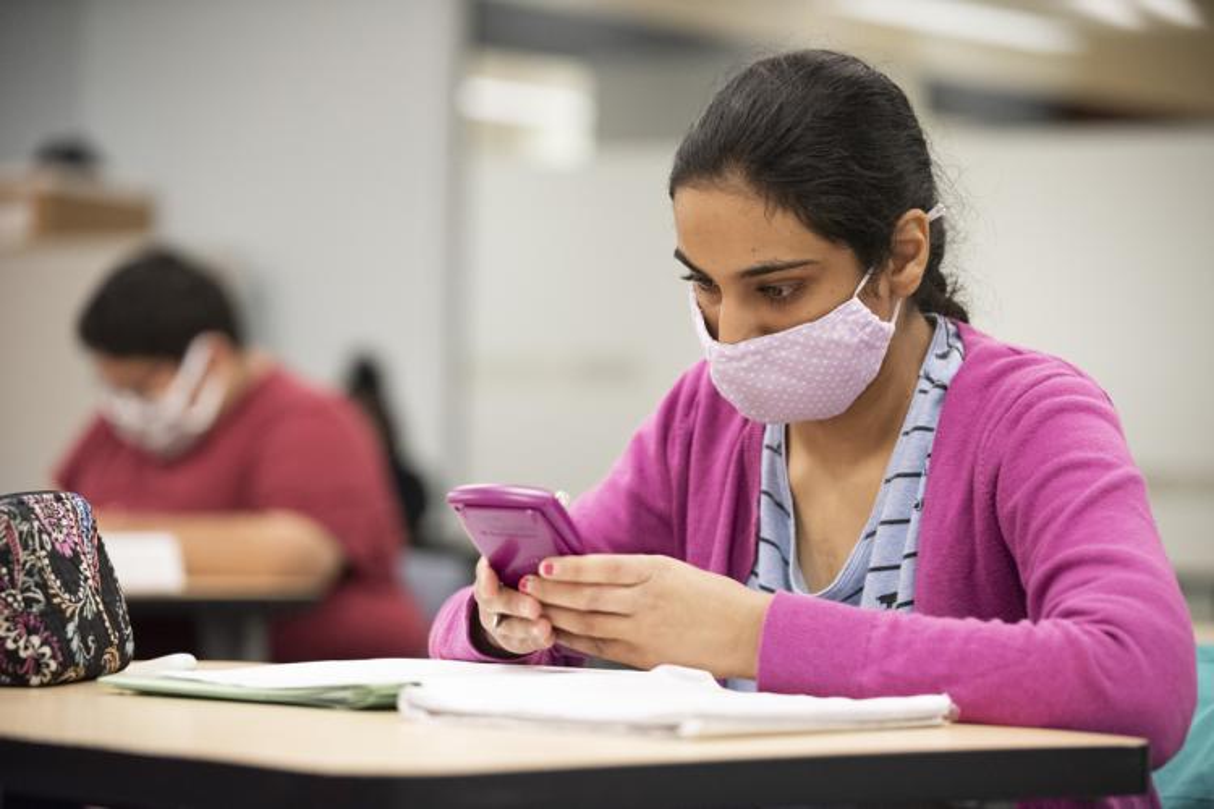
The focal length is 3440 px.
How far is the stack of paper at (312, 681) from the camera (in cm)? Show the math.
Edges: (122, 670), (504, 673)
Physical size ≈ 21.4 cm
Apparent size = √((504 − 122)² + (673 − 670)²) = 382 px
Depth = focal length × physical size / apparent size = 3440 × 21.4 / 382 = 192.7 cm
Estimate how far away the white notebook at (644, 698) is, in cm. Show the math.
Edges: (423, 681), (945, 723)
Physical size ≈ 27.4 cm
Apparent size = √((945 − 423)² + (723 − 681)²) = 524 px
Depth = focal length × physical size / apparent size = 3440 × 27.4 / 524 = 179.9 cm
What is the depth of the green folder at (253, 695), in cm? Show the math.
Edges: (106, 685), (398, 695)
Physical size ≈ 16.0 cm
Apparent size = √((398 − 106)² + (695 − 685)²) = 292 px
Depth = focal length × physical size / apparent size = 3440 × 16.0 / 292 = 188.5 cm
